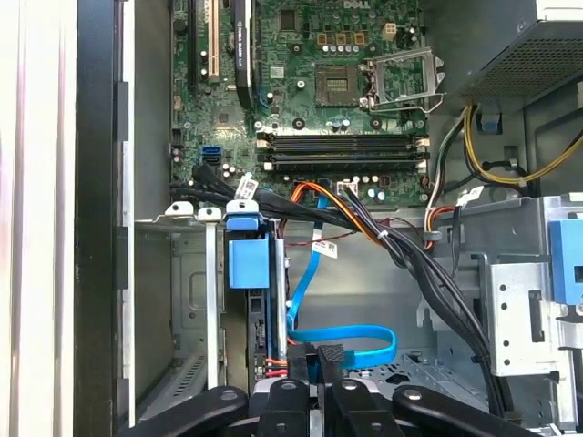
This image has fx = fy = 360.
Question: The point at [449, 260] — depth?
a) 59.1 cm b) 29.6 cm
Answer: b

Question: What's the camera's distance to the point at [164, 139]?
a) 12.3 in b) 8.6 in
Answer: a

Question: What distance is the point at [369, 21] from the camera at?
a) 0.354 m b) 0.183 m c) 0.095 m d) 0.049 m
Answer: a

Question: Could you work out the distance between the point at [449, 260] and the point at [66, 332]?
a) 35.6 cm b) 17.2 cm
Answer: a

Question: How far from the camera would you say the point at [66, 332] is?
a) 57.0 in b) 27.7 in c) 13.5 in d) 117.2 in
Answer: c

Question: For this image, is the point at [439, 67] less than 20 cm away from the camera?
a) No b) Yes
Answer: a

